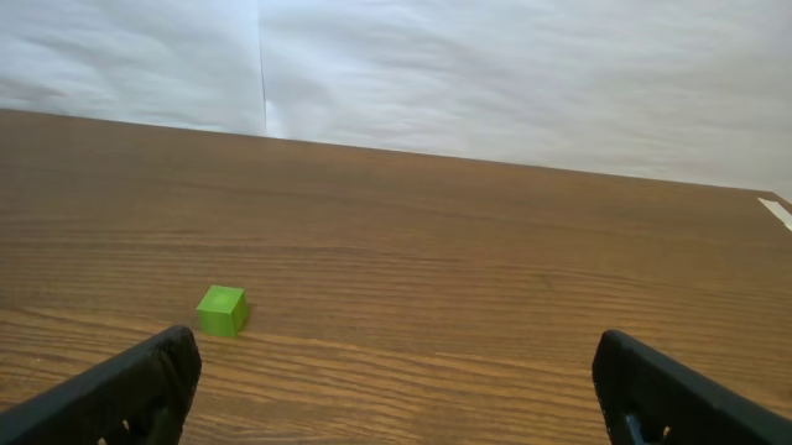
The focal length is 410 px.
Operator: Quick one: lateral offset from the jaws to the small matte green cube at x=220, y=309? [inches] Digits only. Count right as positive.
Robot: -5.4
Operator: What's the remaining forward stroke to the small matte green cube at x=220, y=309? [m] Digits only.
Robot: 0.135
